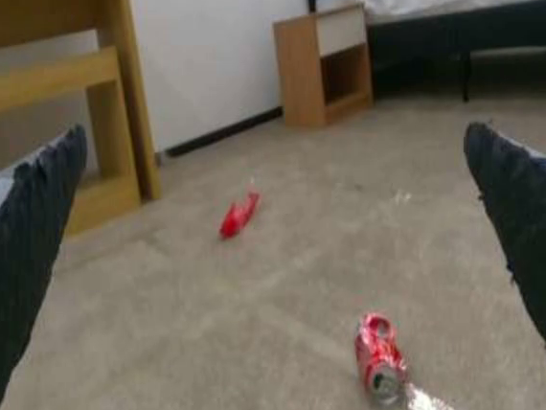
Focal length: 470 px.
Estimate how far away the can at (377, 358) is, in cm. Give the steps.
True size: about 7.0 cm
Endpoints: (357, 362), (402, 354)
Size in the image = sqrt((402 - 357)^2 + (362 - 354)^2) = 46 px
Depth = focal length * true size / size in the image = 470 * 7.0 / 46 = 71.5 cm
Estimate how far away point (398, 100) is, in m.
2.56
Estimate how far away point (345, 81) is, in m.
2.57
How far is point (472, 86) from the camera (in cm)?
240.8
